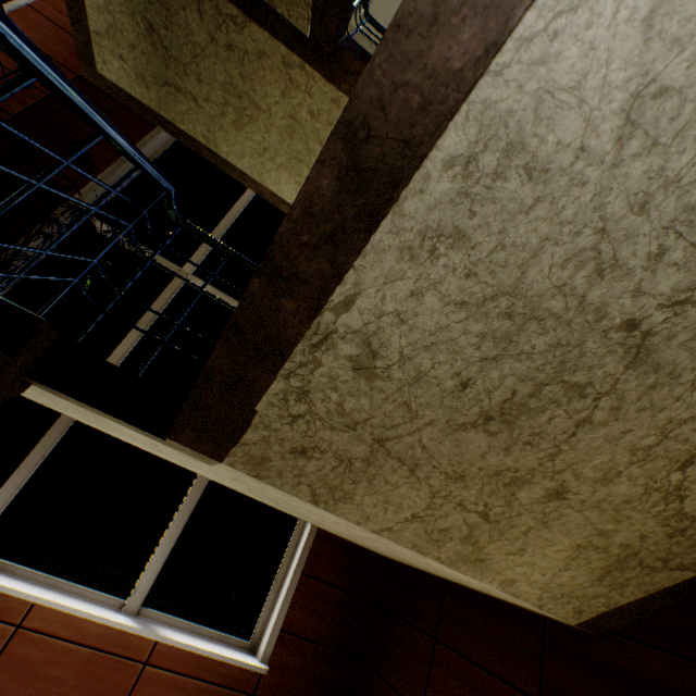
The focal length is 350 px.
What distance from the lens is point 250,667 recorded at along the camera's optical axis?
3111mm

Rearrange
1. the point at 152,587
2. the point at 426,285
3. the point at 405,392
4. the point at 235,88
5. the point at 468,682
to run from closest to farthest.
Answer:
the point at 426,285 → the point at 405,392 → the point at 468,682 → the point at 152,587 → the point at 235,88

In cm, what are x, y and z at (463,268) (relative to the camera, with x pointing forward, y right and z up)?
(101, 33, 23)

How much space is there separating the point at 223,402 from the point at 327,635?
3527mm

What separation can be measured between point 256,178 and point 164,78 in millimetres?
1362

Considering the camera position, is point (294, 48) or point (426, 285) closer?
point (426, 285)

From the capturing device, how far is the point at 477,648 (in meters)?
2.65

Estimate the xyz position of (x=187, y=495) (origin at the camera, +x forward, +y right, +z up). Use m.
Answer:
(3.51, -1.62, -1.48)

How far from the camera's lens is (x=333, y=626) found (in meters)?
3.60

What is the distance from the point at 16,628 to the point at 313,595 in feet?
7.91

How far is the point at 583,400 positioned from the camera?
4.00 ft

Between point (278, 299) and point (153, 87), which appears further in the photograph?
point (153, 87)

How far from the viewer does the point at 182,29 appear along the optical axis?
11.4ft

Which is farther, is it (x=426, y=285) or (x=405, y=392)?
(x=405, y=392)

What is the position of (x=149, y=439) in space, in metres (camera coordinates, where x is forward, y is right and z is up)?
(1.92, -1.09, -0.51)

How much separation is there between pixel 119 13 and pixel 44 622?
562cm

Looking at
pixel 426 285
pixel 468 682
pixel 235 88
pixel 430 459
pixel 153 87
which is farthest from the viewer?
pixel 153 87

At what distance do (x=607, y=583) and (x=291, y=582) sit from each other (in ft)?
9.31

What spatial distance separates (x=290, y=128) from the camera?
154 inches

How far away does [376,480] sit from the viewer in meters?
1.50

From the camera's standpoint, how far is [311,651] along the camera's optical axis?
3.44 m

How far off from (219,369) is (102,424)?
1.66 m

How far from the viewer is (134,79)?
13.5ft
